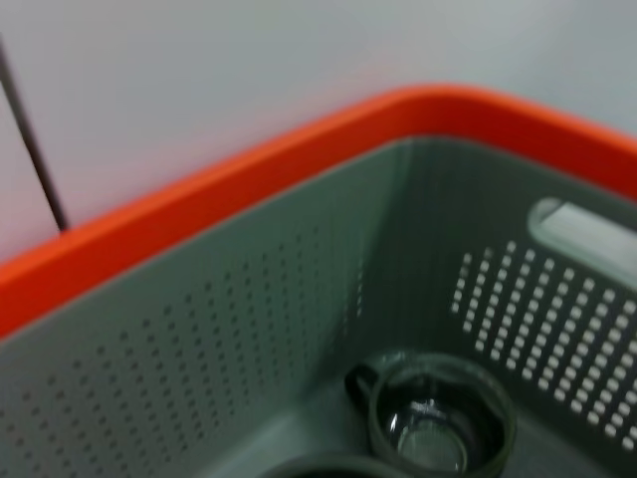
- Using depth, how far is pixel 364,156 from pixel 473,25, in millimetres?
= 97
- Pixel 519,203 to pixel 615,415, how far, in millimetres?
= 123
- Which of these is closer to the viewer: pixel 364,156 or pixel 158,292?
= pixel 158,292
- Not the pixel distance, the real one: how far is pixel 158,292 from pixel 627,414, in millimetres?
= 236
- Check: pixel 519,203 nearer than 500 millimetres to camera? (yes/no)
= Yes
